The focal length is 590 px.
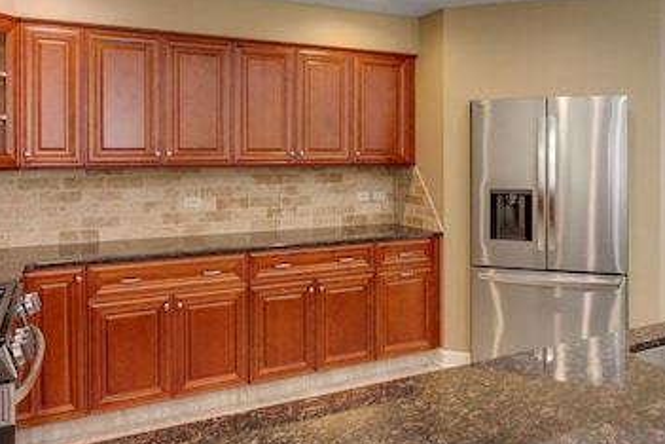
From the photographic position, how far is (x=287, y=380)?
12.3 feet

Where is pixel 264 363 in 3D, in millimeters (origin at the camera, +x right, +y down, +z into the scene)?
(-397, 816, 3606)

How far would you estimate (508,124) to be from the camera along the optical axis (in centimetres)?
378

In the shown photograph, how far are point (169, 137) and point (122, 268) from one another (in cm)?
84

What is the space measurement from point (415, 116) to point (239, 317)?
1.94 meters

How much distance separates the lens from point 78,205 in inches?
142

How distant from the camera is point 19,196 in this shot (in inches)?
136

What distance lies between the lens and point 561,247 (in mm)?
3745

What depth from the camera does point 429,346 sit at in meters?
4.16

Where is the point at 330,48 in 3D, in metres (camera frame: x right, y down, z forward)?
(-0.01, -1.20, 3.99)

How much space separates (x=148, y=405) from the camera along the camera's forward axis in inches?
132

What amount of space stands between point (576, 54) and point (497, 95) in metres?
0.57

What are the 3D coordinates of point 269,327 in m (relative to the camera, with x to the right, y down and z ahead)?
(-0.37, 0.61, 3.61)

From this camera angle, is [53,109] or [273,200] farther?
[273,200]

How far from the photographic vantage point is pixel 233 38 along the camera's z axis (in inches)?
145

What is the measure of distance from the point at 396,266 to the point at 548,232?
39.2 inches

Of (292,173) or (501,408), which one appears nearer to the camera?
(501,408)

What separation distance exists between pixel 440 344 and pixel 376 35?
2.23m

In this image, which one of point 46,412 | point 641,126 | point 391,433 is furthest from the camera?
point 641,126

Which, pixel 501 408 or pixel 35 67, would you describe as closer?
pixel 501 408

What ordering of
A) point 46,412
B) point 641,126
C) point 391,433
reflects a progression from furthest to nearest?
1. point 641,126
2. point 46,412
3. point 391,433

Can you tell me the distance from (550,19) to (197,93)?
2343 mm

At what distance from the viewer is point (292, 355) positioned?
12.1 feet
